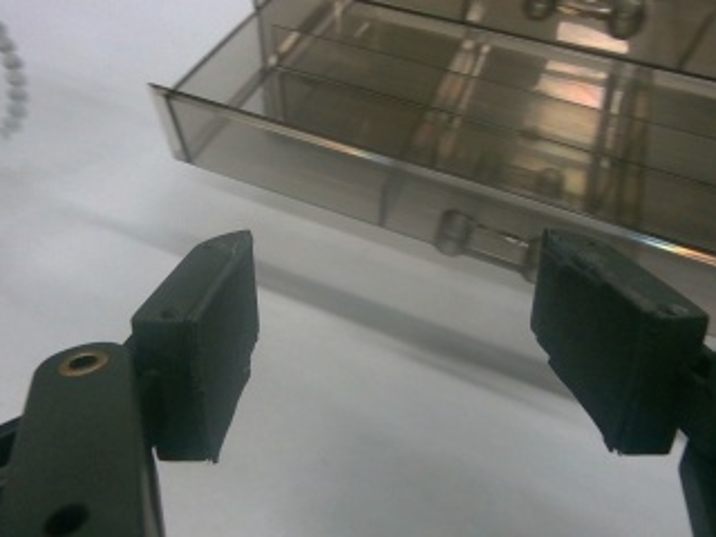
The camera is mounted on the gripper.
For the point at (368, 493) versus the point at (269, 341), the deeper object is the point at (269, 341).
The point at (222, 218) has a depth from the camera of 8 in.
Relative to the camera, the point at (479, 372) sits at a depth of 7 in.
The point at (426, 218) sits 6 in from the camera.
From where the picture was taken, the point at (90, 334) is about 7 in away.
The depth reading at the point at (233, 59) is 7 in.
